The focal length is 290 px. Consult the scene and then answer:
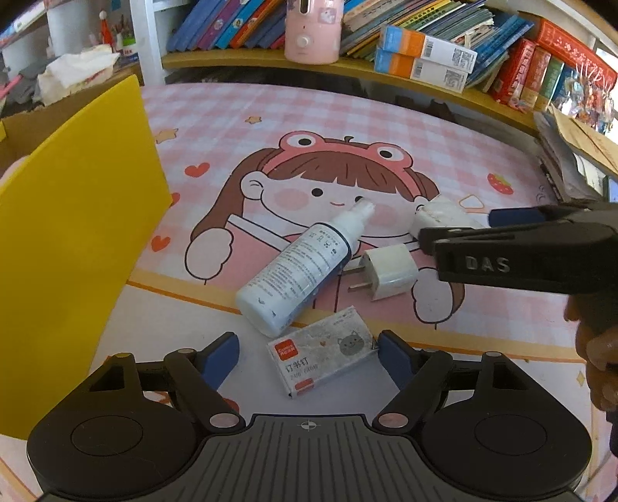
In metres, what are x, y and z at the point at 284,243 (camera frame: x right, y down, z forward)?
(-0.018, -0.016, 0.204)

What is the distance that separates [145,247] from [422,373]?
203mm

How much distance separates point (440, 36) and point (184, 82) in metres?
0.472

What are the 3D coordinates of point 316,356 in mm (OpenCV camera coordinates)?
(3, 46, 145)

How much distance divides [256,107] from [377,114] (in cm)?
16.1

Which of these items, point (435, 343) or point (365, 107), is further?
point (365, 107)

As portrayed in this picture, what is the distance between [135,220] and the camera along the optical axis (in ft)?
0.577

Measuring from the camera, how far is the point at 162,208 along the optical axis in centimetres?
20.8

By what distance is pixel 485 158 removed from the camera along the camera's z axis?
309 mm

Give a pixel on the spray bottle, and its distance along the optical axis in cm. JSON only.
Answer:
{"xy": [299, 267], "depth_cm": 15.7}

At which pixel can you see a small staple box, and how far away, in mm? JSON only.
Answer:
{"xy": [323, 350], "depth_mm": 147}

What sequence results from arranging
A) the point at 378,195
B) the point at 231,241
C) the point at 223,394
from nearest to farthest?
the point at 223,394
the point at 231,241
the point at 378,195

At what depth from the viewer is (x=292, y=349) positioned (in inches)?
5.74

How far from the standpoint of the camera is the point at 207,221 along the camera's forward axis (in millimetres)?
212

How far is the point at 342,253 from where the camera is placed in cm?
17.0

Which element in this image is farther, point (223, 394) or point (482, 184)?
point (482, 184)

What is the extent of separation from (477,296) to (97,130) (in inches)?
10.72

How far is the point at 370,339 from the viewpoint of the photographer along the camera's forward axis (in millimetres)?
151

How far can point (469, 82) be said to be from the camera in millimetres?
367

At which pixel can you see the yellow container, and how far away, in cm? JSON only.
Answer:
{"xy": [73, 247], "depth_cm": 11.9}

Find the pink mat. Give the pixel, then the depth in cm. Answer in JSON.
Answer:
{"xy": [386, 128], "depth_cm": 31.8}
